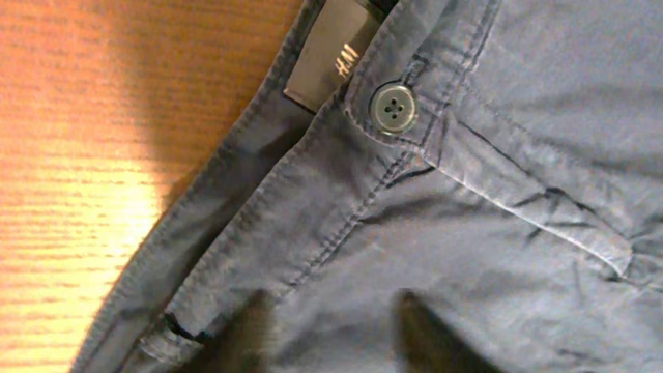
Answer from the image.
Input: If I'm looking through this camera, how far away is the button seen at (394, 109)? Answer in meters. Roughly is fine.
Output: Somewhere near 0.13 m.
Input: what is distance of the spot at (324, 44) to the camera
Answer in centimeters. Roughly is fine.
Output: Looks like 12 cm.
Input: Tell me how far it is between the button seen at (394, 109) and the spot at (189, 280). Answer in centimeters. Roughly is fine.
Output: ~10 cm
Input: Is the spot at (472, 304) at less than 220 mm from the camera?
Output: Yes.
